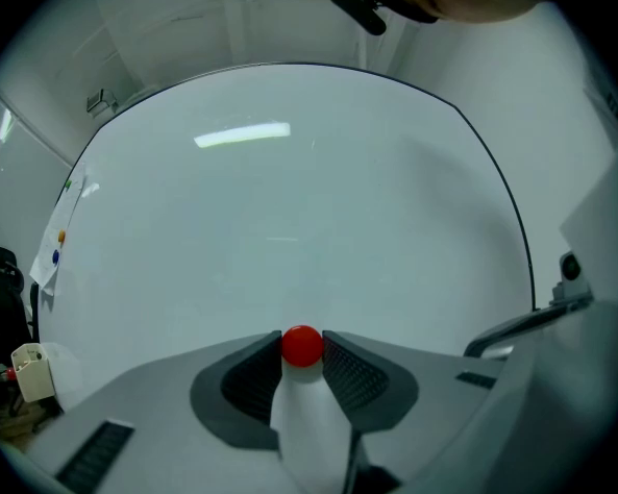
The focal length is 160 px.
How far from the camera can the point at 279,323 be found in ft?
0.422

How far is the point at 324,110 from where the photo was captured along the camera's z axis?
182 millimetres

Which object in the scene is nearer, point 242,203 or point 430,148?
point 242,203

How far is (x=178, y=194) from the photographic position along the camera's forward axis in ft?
0.469

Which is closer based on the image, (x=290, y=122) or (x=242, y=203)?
(x=242, y=203)

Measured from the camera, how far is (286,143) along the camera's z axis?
0.533 feet

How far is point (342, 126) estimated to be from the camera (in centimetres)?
17.5

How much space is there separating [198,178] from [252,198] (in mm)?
76

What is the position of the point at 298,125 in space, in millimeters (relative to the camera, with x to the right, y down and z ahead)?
(-11, -152, 170)

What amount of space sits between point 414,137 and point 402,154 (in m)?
0.060

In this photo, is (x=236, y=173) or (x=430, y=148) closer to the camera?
(x=236, y=173)

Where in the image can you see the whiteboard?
[299,217]

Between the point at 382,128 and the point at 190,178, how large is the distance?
25.8 centimetres

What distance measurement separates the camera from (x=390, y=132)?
0.182 m

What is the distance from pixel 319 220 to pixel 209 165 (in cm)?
14.3

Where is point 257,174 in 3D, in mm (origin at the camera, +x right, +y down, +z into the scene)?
(-53, -77, 153)

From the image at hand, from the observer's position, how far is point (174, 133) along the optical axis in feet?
0.559

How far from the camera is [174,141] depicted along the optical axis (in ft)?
0.538

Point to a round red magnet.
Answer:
(301,346)
